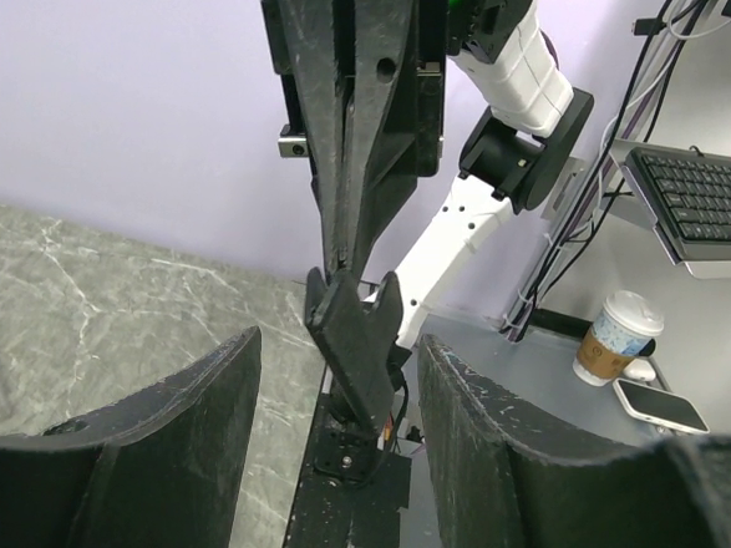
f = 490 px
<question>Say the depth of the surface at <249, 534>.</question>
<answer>466 mm</answer>
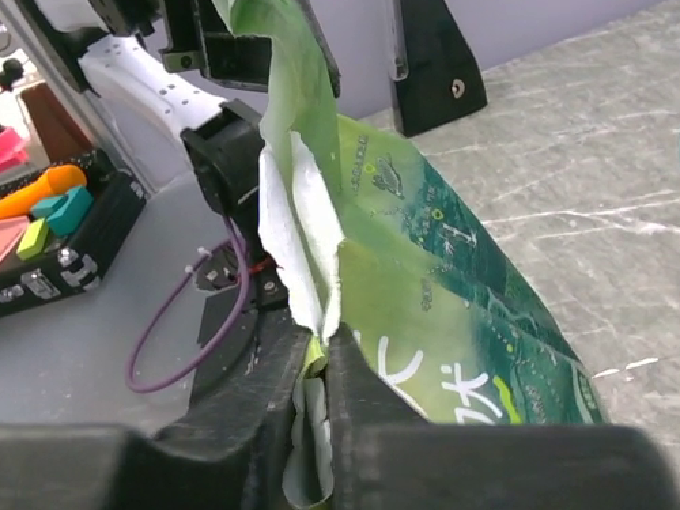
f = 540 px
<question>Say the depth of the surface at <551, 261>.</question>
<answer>406 mm</answer>
